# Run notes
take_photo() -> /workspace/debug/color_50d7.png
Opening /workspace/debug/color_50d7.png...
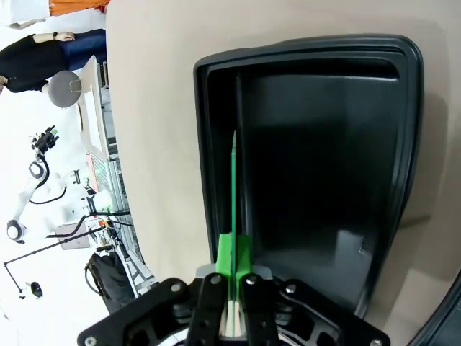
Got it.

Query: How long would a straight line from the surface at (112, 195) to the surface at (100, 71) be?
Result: 70 cm
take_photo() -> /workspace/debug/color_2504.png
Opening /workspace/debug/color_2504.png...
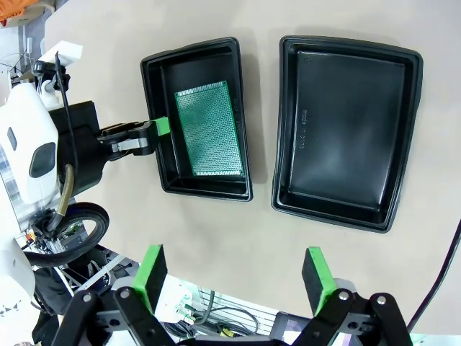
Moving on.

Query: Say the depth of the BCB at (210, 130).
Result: 33 cm
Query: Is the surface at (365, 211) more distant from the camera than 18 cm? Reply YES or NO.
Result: YES
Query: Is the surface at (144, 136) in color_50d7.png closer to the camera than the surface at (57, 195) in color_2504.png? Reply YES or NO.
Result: NO
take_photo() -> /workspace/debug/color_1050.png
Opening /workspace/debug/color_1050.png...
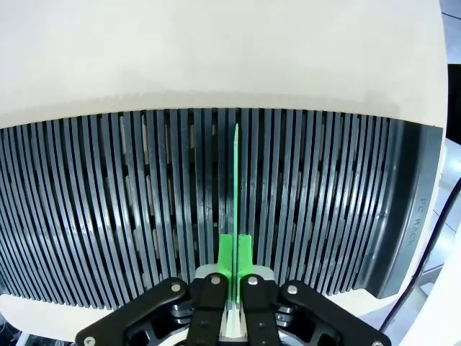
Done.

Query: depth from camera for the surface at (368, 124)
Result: 18 cm
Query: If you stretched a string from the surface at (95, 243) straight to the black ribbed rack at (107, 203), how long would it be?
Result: 4 cm
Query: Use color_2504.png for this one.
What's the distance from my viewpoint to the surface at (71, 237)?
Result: 150 cm
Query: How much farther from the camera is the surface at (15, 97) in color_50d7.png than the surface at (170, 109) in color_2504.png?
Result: 148 cm
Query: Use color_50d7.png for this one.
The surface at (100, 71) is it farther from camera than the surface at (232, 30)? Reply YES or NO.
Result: YES
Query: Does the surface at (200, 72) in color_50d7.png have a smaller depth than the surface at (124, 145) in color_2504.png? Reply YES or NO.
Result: YES
